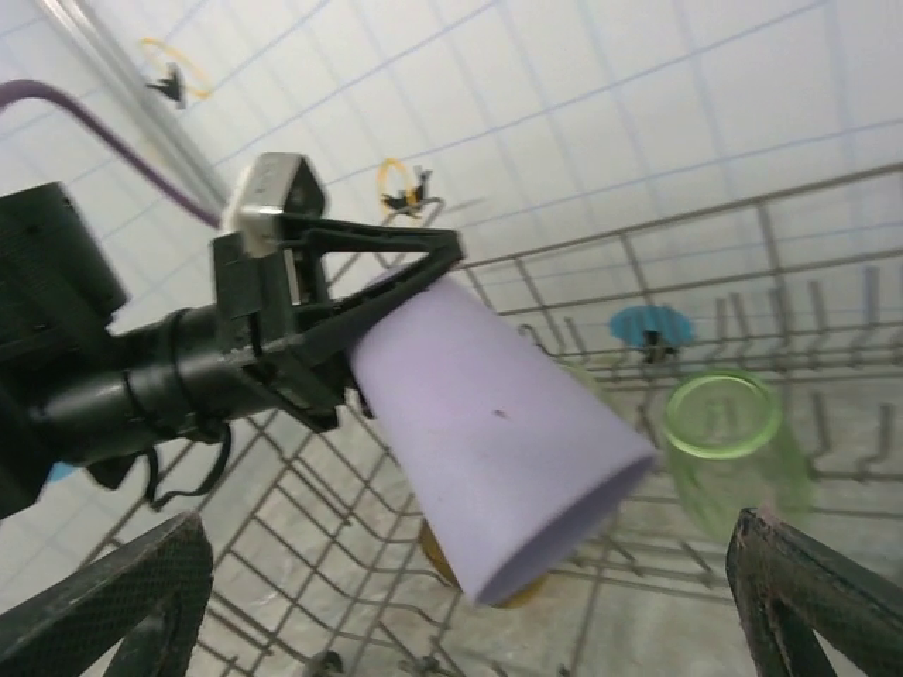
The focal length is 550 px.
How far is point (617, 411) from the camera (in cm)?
55.0
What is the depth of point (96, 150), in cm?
72.3
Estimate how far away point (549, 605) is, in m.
0.421
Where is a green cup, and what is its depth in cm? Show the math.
Location: (735, 454)
Edge pixels: (669, 467), (794, 438)
Span in the image = √((794 - 669)² + (467 - 438)²) = 128 px
Physical span ≈ 7.1 cm
Distance = focal length · physical span / span in the image = 550 · 7.1 / 128 = 30.5 cm
